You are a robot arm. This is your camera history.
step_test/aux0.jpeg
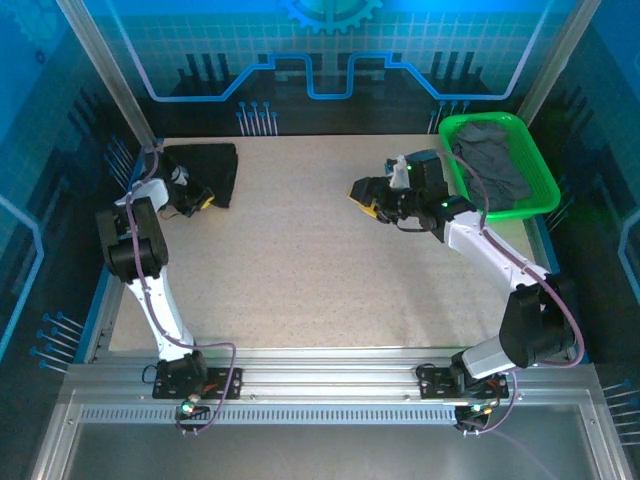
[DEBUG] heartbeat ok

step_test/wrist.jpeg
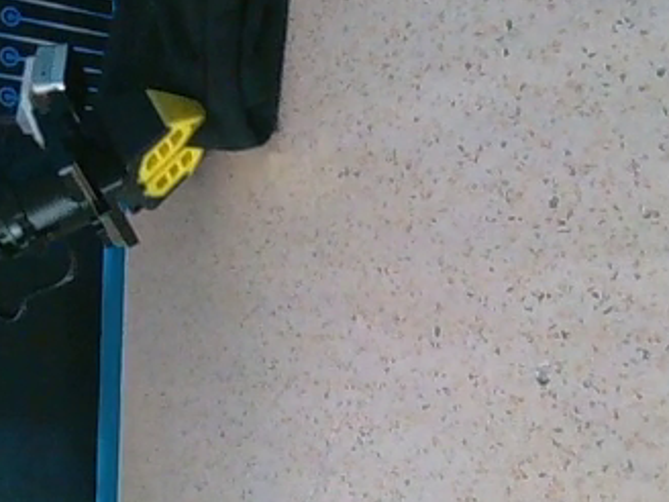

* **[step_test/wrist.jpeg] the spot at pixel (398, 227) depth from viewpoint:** 16.3 inches
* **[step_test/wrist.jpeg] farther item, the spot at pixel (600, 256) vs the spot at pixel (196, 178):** the spot at pixel (196, 178)
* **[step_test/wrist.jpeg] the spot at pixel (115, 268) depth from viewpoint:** 29.0 inches
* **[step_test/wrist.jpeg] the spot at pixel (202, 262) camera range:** 22.9 inches
